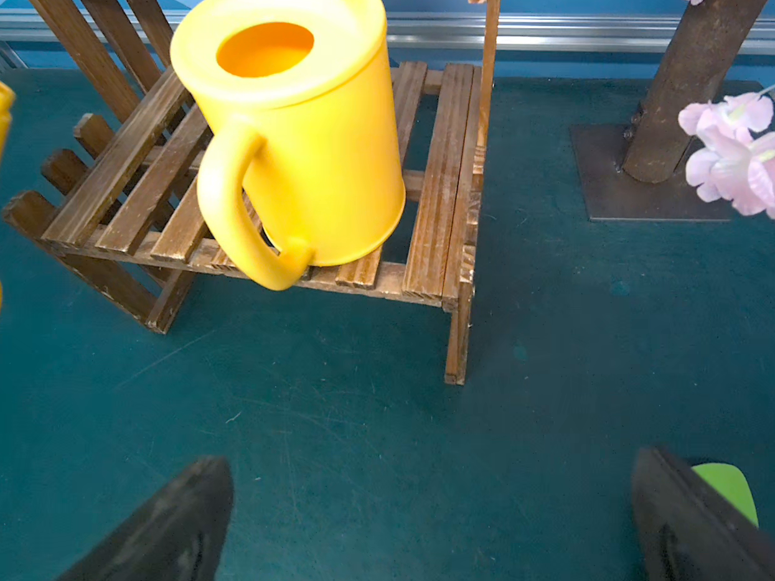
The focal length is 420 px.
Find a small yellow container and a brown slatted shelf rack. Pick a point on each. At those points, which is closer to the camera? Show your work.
Small yellow container: pixel (321, 153), depth ≈ 18.8 cm
Brown slatted shelf rack: pixel (117, 224), depth ≈ 28.7 cm
Compare the depths: 18.8 < 28.7
Closer to the camera: small yellow container
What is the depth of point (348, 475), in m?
0.33
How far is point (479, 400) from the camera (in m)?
0.36
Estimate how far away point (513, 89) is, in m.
0.57
